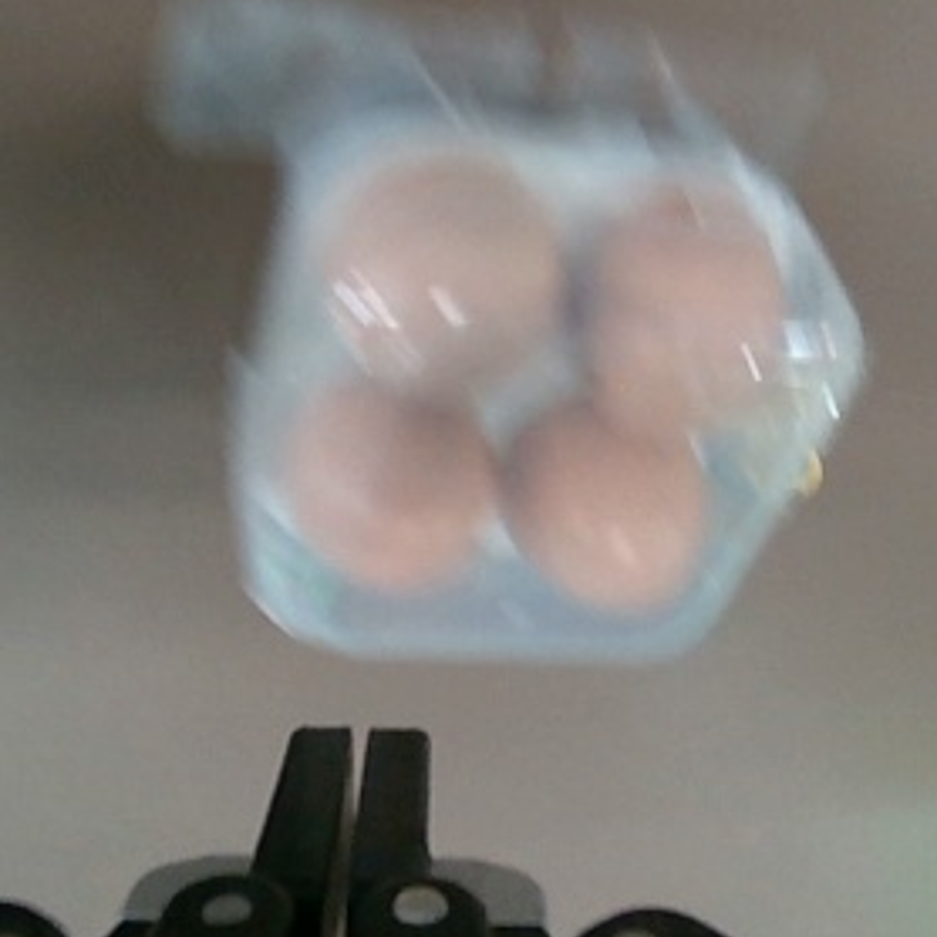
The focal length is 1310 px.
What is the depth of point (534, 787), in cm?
40.3
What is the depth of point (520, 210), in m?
0.224
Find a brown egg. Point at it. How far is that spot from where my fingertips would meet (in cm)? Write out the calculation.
Where the fingertips would meet: at (359, 808), depth ≈ 16.4 cm
Brown egg: at (608, 510), depth ≈ 24.8 cm
Ahead = object depth - fingertip depth = 24.8 - 16.4 = 8.4 cm
Right of the fingertips ≈ 4.2 cm
Down from the fingertips ≈ -2.5 cm
Straight-line distance = sqrt(ahead^2 + right^2 + down^2) = sqrt(8.4^2 + 4.2^2 + (-2.5)^2) = 9.7 cm
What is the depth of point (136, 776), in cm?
36.1
